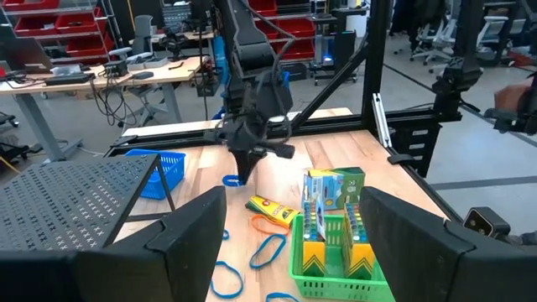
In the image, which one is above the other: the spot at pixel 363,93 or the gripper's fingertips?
the spot at pixel 363,93

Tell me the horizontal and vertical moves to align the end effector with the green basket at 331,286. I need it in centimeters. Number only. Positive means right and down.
(6.4, 21.3)

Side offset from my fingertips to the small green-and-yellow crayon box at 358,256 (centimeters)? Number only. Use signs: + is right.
9.5

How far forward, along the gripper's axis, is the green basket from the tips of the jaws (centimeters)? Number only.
16.2

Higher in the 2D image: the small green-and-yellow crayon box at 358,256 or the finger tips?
the finger tips

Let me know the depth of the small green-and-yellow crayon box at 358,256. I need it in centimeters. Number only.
32.5

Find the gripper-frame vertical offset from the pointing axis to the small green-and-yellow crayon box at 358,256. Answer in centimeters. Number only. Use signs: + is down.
17.2

